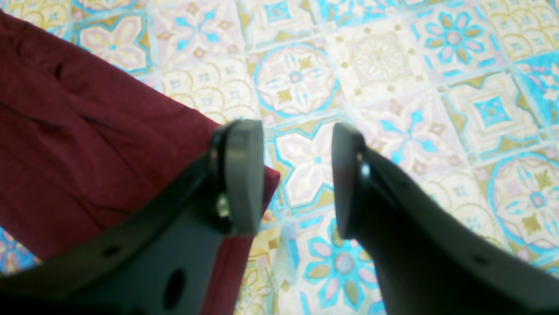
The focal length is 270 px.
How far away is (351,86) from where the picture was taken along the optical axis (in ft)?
0.893

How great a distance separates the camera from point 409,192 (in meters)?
0.074

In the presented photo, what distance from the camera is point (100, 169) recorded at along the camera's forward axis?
247 mm

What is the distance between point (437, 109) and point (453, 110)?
1.6cm

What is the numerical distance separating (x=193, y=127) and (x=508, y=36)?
34.8cm

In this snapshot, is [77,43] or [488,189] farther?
[77,43]

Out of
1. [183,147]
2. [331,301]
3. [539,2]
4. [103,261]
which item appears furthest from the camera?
[539,2]

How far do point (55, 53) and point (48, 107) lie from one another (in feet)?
0.206

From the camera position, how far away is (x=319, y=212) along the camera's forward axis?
236 mm

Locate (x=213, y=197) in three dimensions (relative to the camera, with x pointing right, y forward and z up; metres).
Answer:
(-0.021, 0.090, -0.013)

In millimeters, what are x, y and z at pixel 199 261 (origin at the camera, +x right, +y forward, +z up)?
(-24, 84, -32)

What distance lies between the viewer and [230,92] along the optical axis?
275 mm

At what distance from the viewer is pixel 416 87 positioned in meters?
0.269

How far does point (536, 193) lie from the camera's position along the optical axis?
0.760ft

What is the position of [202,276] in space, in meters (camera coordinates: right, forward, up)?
(-0.024, 0.087, -0.037)

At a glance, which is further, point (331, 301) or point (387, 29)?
point (387, 29)

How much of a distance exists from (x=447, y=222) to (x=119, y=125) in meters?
0.276

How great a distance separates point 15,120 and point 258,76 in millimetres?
230

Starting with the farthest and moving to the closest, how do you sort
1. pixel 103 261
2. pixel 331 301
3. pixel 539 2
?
pixel 539 2 → pixel 331 301 → pixel 103 261

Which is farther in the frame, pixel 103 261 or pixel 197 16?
pixel 197 16

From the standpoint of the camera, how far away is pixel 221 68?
0.931 feet

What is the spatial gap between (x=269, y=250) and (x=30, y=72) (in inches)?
11.39

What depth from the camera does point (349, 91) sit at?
27.1 centimetres
